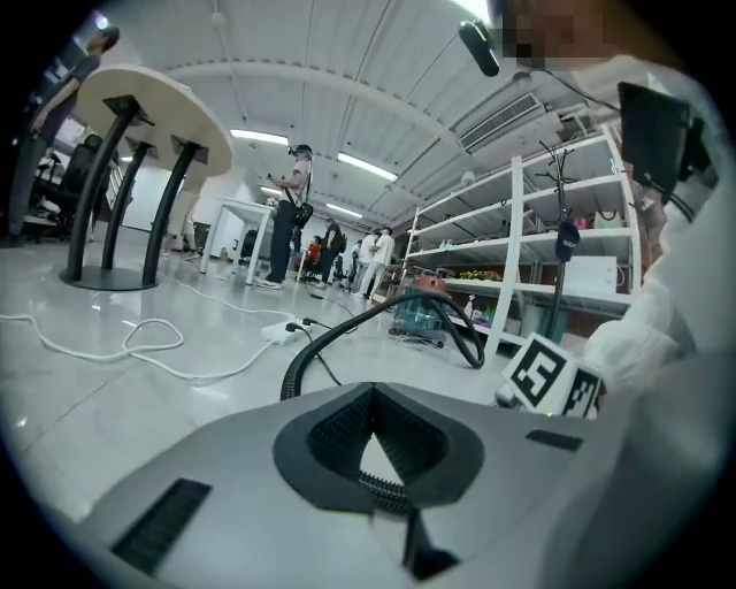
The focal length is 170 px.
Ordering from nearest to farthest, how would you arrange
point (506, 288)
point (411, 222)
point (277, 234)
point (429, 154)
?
point (506, 288), point (277, 234), point (429, 154), point (411, 222)

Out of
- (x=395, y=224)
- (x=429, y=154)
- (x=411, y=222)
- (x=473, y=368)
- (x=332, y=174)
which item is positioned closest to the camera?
(x=473, y=368)

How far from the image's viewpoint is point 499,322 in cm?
130.8

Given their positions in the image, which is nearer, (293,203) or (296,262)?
(293,203)

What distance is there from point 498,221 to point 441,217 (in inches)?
56.12

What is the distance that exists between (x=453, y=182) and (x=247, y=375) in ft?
14.768

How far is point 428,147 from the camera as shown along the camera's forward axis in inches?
100.21

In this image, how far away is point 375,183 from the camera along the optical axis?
4175 millimetres

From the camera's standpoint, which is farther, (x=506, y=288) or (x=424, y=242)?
(x=424, y=242)

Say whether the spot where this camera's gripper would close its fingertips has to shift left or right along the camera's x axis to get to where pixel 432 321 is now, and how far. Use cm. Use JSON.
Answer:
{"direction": "right", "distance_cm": 36.4}

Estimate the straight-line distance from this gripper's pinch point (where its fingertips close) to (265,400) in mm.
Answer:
300

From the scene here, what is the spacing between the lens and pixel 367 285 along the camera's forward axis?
4.012 m

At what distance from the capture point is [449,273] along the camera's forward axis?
2694 millimetres

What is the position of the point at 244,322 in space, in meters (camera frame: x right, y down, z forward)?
(-0.514, 0.113, 0.597)

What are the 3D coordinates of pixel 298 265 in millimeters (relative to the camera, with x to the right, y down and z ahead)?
(-1827, -716, 4023)

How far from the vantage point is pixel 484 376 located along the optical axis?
2.228ft

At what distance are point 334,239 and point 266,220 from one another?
2.207 meters

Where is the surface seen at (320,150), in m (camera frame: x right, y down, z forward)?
(-1.193, -3.263, 3.164)

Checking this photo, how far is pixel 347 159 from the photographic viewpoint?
9.416 ft

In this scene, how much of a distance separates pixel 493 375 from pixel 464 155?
3553 millimetres

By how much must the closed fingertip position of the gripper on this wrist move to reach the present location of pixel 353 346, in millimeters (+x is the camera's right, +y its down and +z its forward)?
(-89, 165, 592)

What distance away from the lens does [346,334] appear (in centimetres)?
85.5

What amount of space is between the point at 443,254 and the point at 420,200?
3.090 m

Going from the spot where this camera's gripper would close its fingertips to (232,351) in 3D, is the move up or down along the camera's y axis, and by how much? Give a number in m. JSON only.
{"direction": "down", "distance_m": 0.100}

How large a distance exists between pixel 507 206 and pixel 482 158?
4.516 feet

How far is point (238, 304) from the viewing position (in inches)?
31.83

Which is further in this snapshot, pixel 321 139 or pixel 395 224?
pixel 395 224
